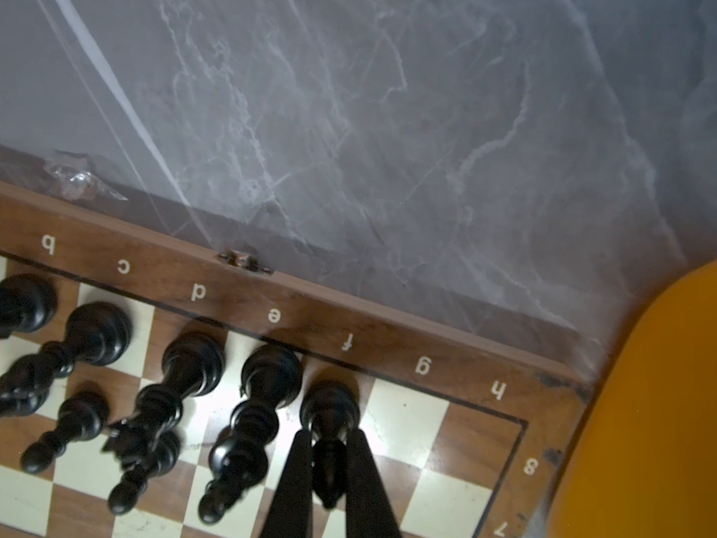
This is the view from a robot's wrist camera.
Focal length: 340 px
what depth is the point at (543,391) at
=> Somewhere near 11.8 centimetres.
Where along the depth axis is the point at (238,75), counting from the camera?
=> The camera is 10.5 centimetres from the point at (238,75).
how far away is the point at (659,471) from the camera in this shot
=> I'd estimate 9.8 centimetres.
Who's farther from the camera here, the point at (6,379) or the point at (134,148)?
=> The point at (134,148) is the farther one.
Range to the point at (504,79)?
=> 11.0 centimetres or so.
